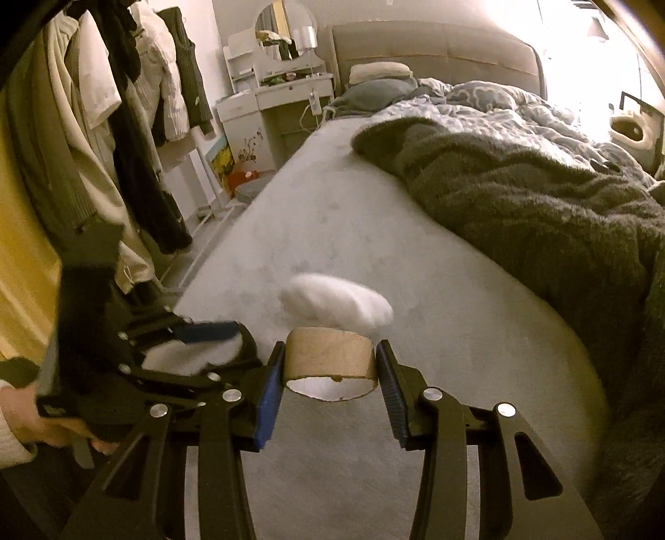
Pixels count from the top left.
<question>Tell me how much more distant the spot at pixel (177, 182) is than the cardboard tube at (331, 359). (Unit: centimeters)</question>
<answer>108.0 cm</answer>
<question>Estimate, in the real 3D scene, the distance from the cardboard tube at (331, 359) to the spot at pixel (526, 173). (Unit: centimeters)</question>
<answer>31.8 cm</answer>
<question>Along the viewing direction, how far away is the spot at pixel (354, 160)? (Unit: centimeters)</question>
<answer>48.4 cm</answer>
